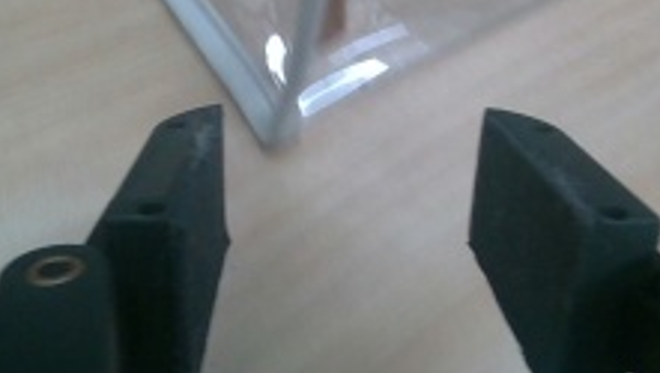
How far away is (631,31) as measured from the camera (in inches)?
8.15

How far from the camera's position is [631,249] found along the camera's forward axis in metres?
0.076

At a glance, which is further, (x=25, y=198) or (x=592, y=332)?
(x=25, y=198)

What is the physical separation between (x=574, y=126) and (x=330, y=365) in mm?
99

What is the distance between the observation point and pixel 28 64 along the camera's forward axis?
0.189 meters

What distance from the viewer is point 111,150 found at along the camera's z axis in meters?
0.180

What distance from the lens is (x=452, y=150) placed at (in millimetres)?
186

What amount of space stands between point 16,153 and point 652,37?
0.196 m

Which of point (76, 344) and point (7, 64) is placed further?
point (7, 64)

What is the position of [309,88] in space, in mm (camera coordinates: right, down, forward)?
(-6, -29, 192)

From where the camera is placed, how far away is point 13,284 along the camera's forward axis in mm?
67

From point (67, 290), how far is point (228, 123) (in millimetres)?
122

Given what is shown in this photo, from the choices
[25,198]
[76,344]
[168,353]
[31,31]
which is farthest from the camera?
[31,31]

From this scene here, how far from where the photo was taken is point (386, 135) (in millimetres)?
187

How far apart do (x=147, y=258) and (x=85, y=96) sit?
0.126 m

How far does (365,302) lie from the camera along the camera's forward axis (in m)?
0.167

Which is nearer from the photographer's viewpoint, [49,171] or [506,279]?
[506,279]

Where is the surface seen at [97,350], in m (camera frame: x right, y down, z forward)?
(-0.021, 0.015, 0.060)

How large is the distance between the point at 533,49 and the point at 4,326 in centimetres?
17.8

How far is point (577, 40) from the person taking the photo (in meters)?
0.204

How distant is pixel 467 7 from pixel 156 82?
0.331ft

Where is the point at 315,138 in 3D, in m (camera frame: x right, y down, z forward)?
(-0.005, -0.014, 0.185)

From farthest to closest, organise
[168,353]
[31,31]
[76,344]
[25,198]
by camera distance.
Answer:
[31,31], [25,198], [168,353], [76,344]
